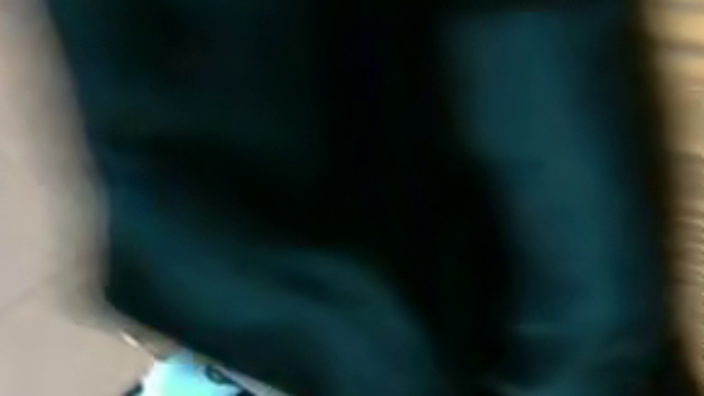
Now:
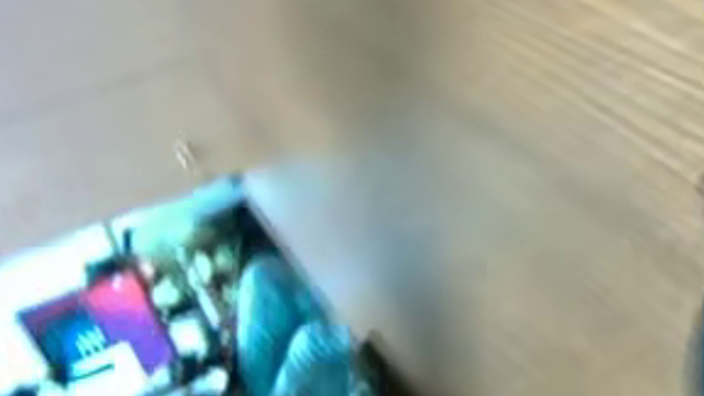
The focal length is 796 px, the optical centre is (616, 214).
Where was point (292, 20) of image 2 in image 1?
hidden
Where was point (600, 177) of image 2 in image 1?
hidden
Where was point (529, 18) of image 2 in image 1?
hidden
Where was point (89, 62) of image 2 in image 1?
[0, 279]
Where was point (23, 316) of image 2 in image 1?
out of view
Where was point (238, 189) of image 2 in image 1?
[191, 355]
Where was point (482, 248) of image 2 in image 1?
hidden
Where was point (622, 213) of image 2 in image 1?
hidden
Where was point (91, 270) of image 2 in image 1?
out of view
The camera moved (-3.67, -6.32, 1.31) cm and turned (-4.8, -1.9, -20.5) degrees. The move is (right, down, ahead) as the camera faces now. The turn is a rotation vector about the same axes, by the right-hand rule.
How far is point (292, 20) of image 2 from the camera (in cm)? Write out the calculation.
Same point in image 1: hidden, so can't triangulate
Depth ≈ 46.7 cm
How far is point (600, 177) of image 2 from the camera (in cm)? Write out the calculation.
Same point in image 1: hidden, so can't triangulate
Depth ≈ 24.3 cm
